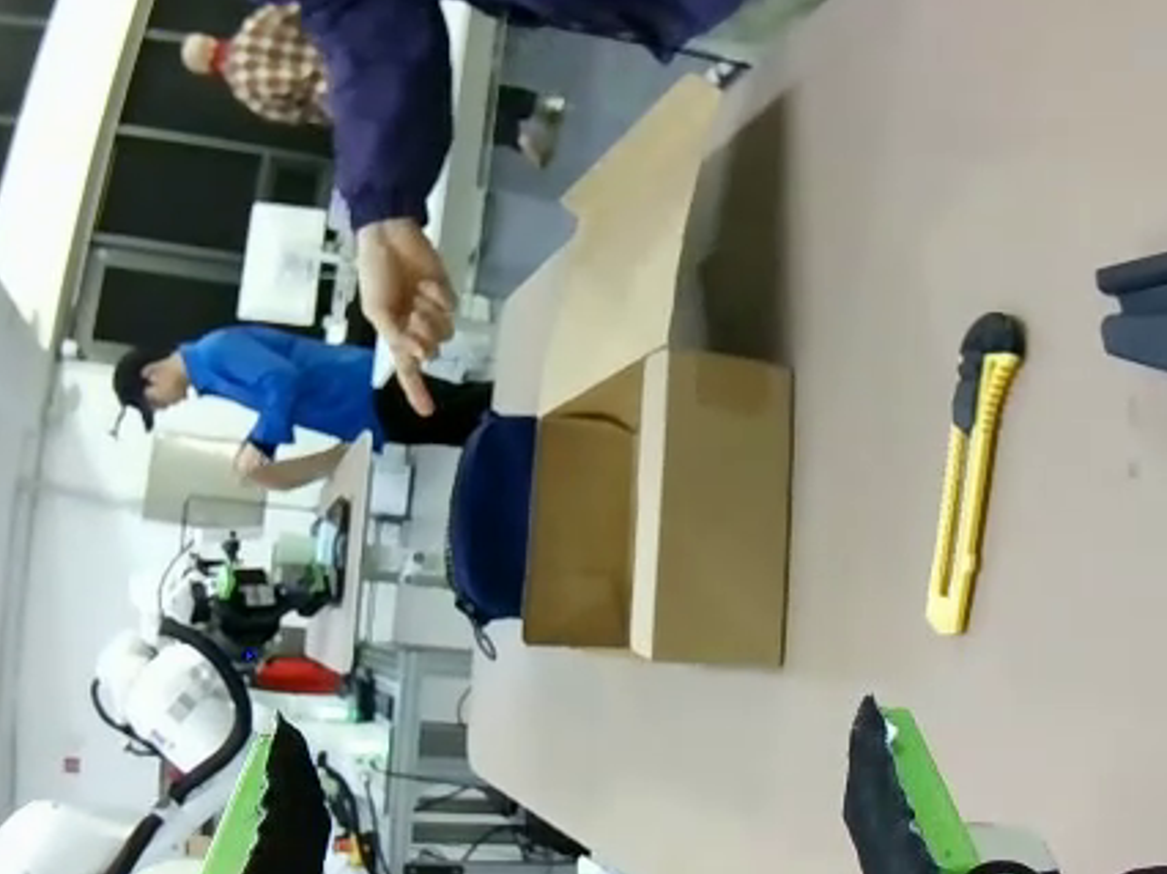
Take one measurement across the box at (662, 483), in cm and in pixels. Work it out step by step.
True size ≈ 17.4 cm
Edges: (651, 658), (671, 352)
Size in the image = √((671 − 651)² + (658 − 352)²) = 307 px
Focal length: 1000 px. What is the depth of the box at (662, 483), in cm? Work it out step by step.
Distance from the camera = focal length × true size ÷ size in the image = 1000 × 17.4 ÷ 307 = 56.7 cm
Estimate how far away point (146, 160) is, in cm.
632.8
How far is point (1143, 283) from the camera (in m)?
0.314
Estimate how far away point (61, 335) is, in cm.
590.0
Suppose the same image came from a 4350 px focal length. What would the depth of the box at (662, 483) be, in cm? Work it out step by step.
Distance from the camera = focal length × true size ÷ size in the image = 4350 × 17.4 ÷ 307 = 246.5 cm
